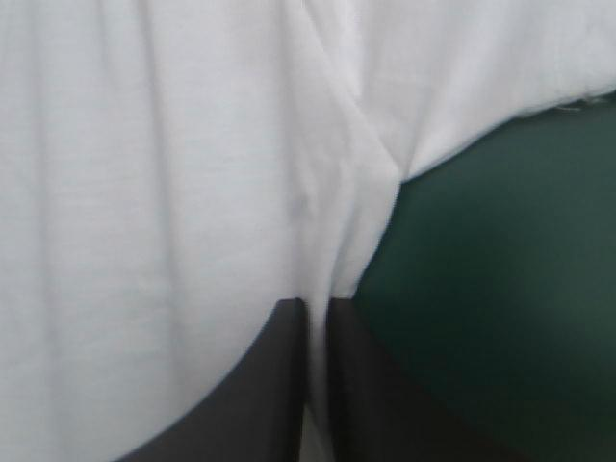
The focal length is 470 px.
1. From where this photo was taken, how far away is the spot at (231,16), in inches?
Estimated at 5.7 in.
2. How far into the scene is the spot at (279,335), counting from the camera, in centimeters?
Its depth is about 9.7 cm.
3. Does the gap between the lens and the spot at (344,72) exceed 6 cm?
yep
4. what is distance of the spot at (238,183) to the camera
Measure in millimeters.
Roughly 140 mm.
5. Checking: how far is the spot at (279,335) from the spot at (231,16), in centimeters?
Close to 9.8 cm.
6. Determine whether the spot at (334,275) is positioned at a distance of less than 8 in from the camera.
yep
